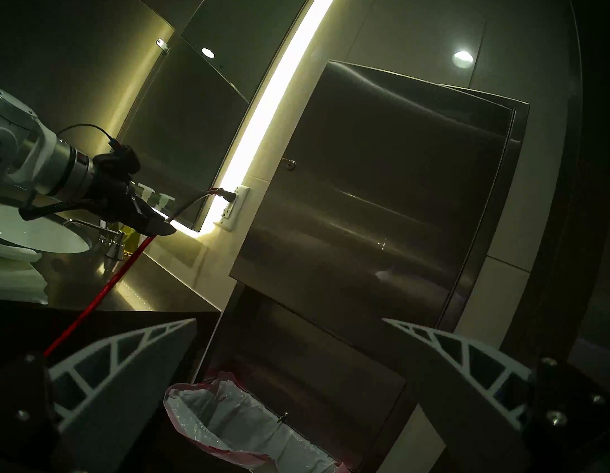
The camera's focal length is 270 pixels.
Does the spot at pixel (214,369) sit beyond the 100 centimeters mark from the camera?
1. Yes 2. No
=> 2. No
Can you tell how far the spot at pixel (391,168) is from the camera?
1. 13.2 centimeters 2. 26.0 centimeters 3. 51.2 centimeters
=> 3. 51.2 centimeters
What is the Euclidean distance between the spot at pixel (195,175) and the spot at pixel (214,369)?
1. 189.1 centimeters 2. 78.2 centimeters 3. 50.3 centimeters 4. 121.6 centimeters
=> 3. 50.3 centimeters
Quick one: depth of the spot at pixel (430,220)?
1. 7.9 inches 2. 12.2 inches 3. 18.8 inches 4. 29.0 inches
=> 3. 18.8 inches
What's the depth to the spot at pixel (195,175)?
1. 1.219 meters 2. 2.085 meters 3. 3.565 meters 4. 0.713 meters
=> 4. 0.713 meters
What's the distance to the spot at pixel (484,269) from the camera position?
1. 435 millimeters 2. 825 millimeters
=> 1. 435 millimeters
